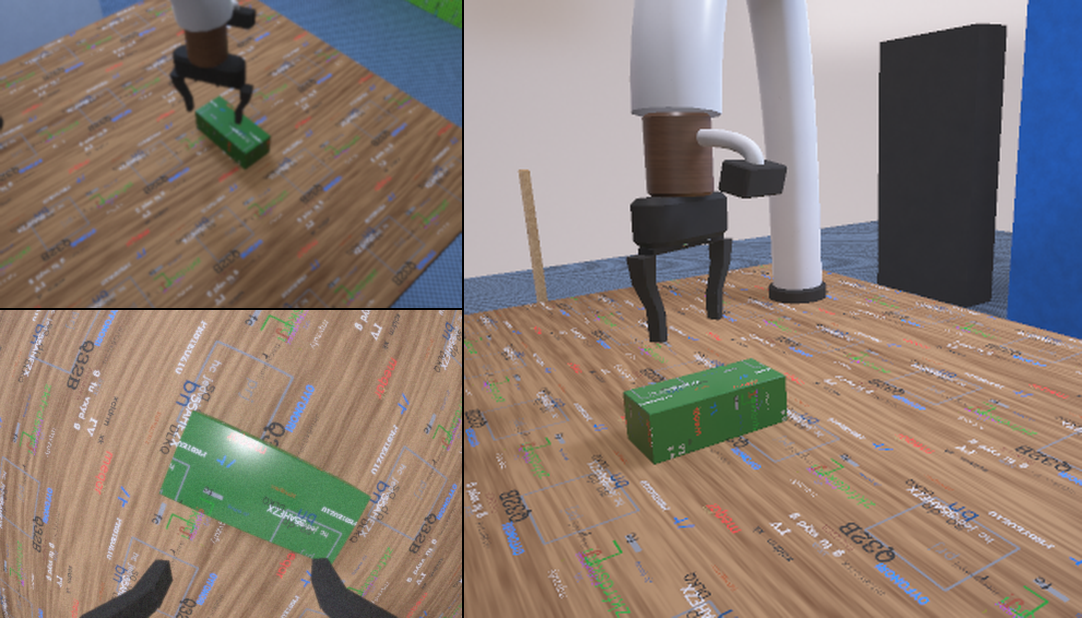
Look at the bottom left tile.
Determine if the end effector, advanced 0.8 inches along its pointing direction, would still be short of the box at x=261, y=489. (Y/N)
Y

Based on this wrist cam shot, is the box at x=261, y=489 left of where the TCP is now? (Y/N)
N

